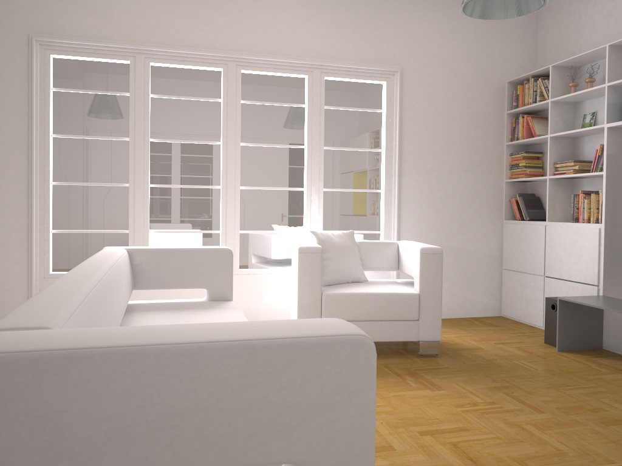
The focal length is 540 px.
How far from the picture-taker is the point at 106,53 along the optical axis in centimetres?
462

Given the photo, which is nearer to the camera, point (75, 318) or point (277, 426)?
point (277, 426)

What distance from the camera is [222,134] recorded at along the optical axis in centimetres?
491

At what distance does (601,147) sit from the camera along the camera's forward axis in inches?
177

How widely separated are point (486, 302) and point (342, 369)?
4.93 metres

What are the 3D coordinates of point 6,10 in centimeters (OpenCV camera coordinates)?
(-249, -173, 441)

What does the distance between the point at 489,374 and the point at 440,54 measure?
3274 mm

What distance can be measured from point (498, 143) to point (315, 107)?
2.01m

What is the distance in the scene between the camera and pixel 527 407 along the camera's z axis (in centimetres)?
305

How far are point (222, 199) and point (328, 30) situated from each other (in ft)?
6.27

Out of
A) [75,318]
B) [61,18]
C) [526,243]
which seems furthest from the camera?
[526,243]

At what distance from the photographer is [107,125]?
4683 millimetres

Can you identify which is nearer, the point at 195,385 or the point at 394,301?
the point at 195,385

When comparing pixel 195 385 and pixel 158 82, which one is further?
pixel 158 82

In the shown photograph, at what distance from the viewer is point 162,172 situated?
4816 mm

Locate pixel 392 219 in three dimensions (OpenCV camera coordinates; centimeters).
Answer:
(81, -2, 534)

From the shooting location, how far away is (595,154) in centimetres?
455

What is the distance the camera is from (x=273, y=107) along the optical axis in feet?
16.6

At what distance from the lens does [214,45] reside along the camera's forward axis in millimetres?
4857

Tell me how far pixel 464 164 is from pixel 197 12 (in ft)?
9.84

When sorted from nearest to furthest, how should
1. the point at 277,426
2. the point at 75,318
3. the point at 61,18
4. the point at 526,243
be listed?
the point at 277,426, the point at 75,318, the point at 61,18, the point at 526,243

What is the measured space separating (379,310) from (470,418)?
122 centimetres

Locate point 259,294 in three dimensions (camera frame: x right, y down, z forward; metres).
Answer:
(-0.48, 0.68, 5.03)
